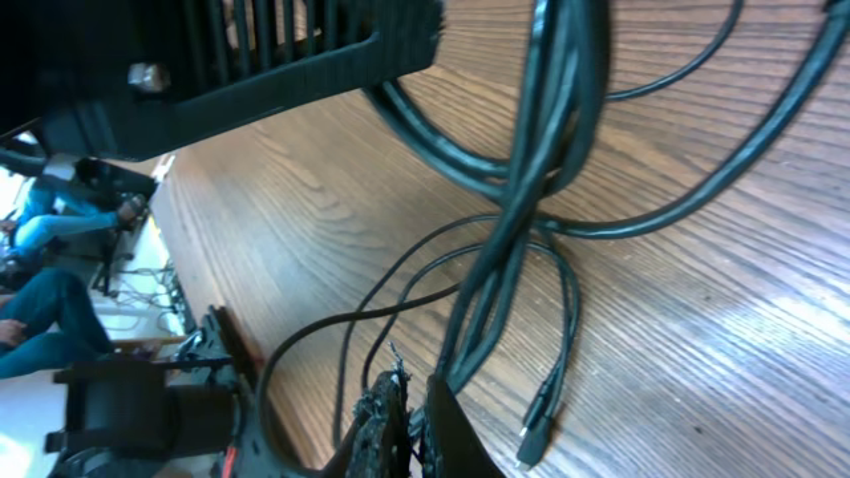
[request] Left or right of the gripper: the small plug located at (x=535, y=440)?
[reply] right
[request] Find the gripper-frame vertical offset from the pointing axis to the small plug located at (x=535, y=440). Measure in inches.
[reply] down: 5.8
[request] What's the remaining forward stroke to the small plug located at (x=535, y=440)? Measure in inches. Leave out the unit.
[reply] 4.5
